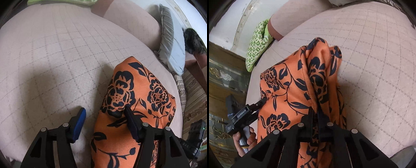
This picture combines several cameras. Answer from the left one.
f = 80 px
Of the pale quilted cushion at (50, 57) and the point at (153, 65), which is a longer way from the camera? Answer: The point at (153, 65)
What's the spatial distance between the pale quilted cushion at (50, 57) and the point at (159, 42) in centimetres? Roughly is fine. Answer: 63cm
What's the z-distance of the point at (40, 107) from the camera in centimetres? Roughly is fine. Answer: 9cm
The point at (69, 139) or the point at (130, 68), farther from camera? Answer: The point at (130, 68)
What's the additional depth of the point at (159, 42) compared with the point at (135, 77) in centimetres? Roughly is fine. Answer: 30cm
